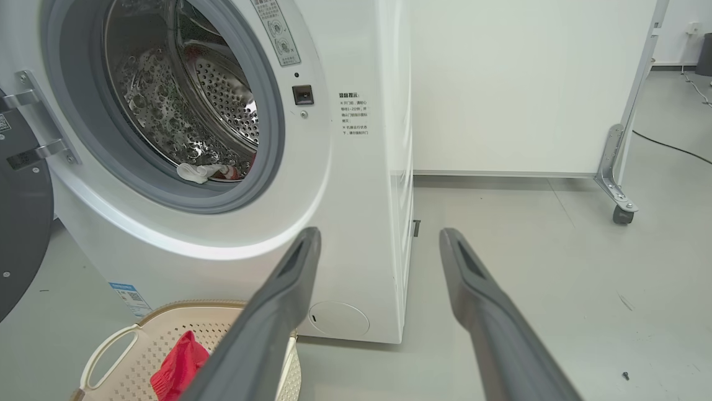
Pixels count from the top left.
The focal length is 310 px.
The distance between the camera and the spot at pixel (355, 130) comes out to 31.0 cm.
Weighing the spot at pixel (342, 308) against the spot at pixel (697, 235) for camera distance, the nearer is the spot at pixel (342, 308).
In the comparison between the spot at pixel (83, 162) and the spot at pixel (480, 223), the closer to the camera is the spot at pixel (83, 162).
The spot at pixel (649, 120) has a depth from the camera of 127.8 cm.
